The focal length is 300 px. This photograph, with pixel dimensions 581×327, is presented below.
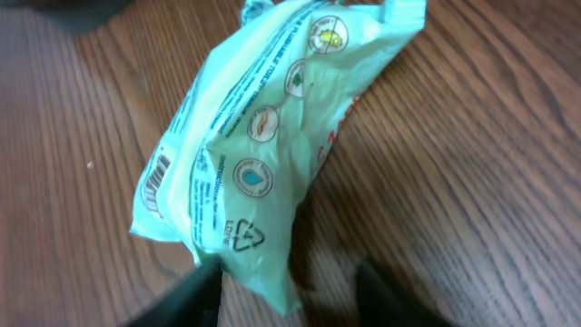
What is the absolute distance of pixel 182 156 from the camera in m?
0.08

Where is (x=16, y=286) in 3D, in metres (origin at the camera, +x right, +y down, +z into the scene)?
(-0.152, 0.070, 0.164)

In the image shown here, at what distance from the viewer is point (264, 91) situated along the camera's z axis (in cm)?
8.1

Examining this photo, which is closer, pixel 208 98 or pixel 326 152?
pixel 208 98

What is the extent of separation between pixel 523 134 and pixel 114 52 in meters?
0.22

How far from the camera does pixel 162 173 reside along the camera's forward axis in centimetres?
9.3

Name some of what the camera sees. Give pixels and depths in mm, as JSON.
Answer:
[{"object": "barcode", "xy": [156, 184], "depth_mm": 95}]

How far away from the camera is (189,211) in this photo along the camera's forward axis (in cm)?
8.0

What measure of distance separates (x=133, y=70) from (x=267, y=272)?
155mm

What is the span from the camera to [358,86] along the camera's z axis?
0.11m

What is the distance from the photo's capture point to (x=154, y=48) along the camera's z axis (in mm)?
178

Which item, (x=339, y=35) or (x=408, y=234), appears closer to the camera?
(x=339, y=35)

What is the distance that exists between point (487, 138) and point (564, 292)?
54 millimetres

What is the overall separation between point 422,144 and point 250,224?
0.08 metres

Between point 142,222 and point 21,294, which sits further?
point 21,294

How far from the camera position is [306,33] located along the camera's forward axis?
84mm

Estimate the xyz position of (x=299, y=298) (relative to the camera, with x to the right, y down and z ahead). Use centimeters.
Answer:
(0.4, 5.4, 11.5)

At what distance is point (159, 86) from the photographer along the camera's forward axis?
168 millimetres
